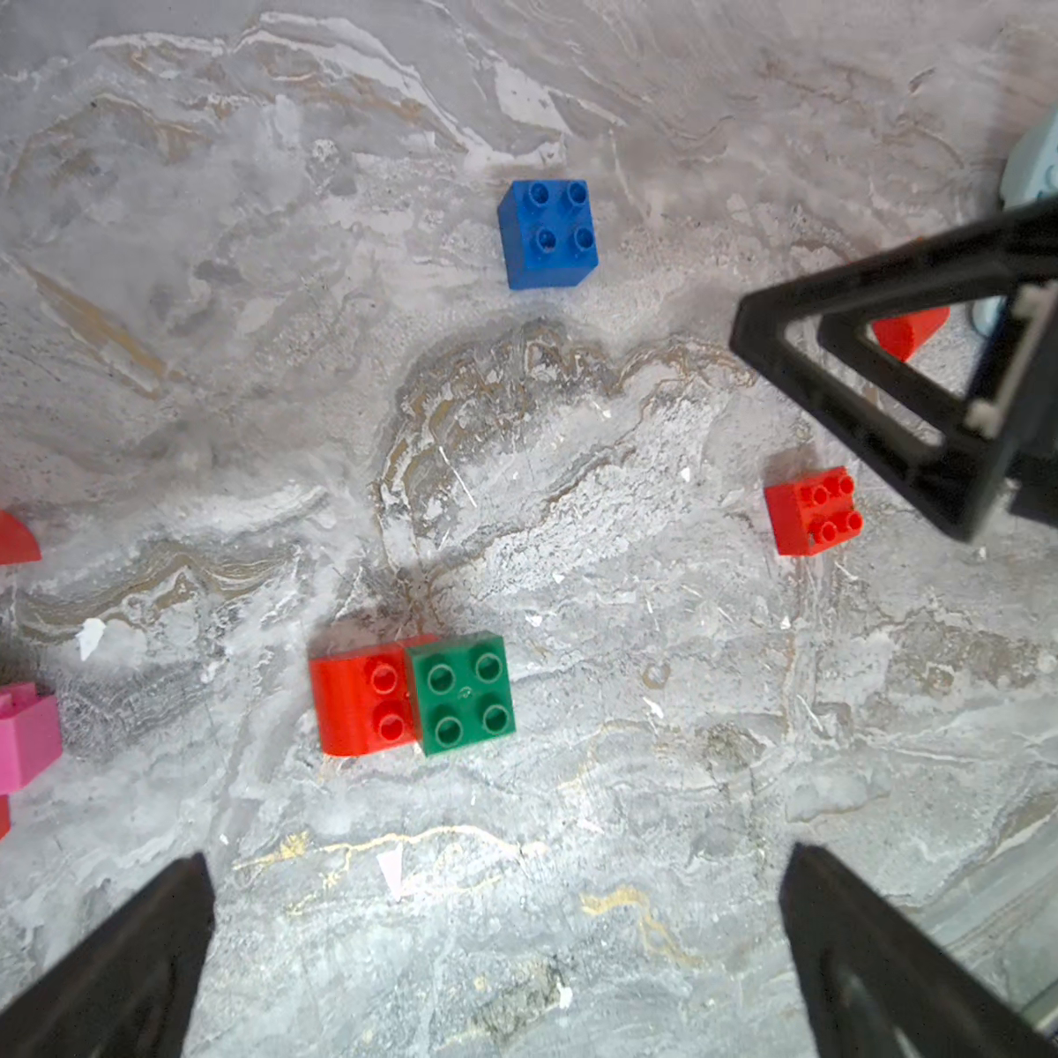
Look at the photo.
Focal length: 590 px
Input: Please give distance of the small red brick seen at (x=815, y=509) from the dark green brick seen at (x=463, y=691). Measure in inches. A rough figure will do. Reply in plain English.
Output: distance from the small red brick seen at (x=815, y=509) to the dark green brick seen at (x=463, y=691) is roughly 7 in
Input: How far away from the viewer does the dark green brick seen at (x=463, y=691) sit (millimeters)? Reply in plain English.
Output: The dark green brick seen at (x=463, y=691) appears at a camera distance of 196 mm.
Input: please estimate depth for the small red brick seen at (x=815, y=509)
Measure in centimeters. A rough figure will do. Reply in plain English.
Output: The small red brick seen at (x=815, y=509) appears at a camera distance of 27 cm.
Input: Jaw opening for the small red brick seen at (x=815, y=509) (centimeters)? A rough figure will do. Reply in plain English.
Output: The small red brick seen at (x=815, y=509) is approximately 4 cm in width.
